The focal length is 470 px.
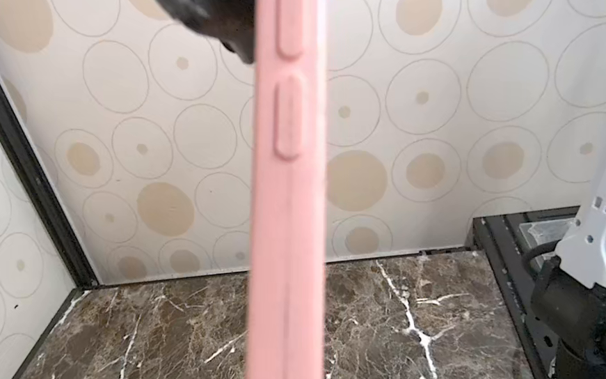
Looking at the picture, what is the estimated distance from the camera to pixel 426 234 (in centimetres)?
80.0

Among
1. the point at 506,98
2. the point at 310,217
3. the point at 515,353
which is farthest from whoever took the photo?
the point at 506,98

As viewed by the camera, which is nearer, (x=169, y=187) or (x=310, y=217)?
(x=310, y=217)

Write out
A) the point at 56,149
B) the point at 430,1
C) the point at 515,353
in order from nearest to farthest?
the point at 515,353 < the point at 430,1 < the point at 56,149

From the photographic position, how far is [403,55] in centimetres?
67.4

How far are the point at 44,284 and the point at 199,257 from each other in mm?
277

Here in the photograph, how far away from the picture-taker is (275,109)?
0.068m

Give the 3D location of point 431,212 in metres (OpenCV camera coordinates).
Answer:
(0.205, 0.038, 0.779)

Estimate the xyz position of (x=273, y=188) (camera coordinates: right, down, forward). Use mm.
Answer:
(-4, 0, 66)

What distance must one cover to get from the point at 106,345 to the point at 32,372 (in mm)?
116

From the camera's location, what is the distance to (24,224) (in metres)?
0.773

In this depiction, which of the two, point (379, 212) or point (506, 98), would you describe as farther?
point (379, 212)

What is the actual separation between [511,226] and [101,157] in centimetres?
67.1

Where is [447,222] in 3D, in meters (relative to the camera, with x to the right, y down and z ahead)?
(0.234, 0.054, 0.786)

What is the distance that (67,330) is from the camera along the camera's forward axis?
0.732 meters

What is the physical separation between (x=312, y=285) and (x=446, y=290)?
632 mm

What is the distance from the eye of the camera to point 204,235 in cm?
83.3

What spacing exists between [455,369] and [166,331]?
1.352ft

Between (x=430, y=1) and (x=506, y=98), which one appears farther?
(x=506, y=98)

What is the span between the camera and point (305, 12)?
0.071 metres

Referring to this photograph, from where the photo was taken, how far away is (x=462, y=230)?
0.791 m

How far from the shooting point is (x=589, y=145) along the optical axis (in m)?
0.713
